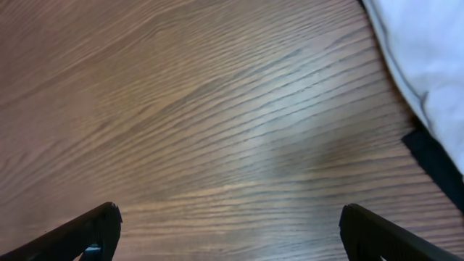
to reach the white garment @ column 417, row 25 the gripper should move how much each direction in its frame
a. left: 14 cm, down: 7 cm, forward: 11 cm
b. left: 14 cm, up: 7 cm, forward: 11 cm
c. right: 14 cm, down: 7 cm, forward: 11 cm
d. right: 14 cm, up: 7 cm, forward: 11 cm
=> d
Right or left: which way to slide the gripper toward the black garment @ column 428, row 151?
a. left
b. right
=> b
From this vantage point, how far off is the black garment @ column 428, row 151?
a. 69 cm
b. 30 cm
c. 19 cm
d. 45 cm
=> c
